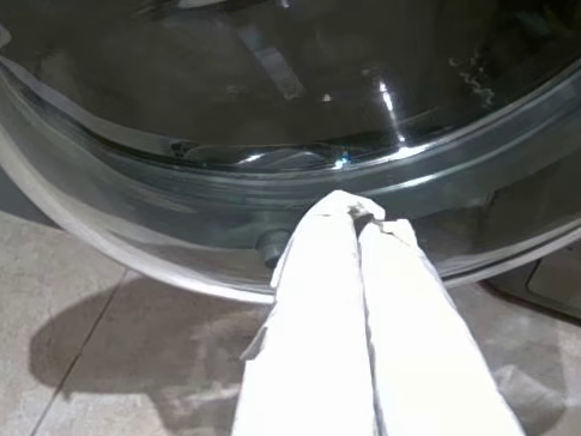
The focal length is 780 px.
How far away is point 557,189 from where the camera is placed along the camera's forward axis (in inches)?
13.57

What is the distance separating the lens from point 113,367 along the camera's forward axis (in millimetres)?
787

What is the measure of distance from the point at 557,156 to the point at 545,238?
0.121 ft

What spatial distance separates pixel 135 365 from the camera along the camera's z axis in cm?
79.0

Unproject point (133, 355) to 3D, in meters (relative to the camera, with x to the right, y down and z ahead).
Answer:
(-0.163, 0.141, 0.795)

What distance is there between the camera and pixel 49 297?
2.726 feet

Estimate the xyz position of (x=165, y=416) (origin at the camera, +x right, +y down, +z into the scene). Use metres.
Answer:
(-0.125, 0.196, 0.762)

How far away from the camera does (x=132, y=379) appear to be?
78.1 centimetres

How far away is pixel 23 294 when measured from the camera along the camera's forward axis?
0.832 m

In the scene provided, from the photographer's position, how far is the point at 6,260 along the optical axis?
855mm

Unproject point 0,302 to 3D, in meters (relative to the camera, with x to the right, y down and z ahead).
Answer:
(-0.310, 0.090, 0.825)

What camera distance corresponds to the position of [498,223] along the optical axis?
0.353 metres

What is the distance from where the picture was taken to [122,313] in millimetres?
823
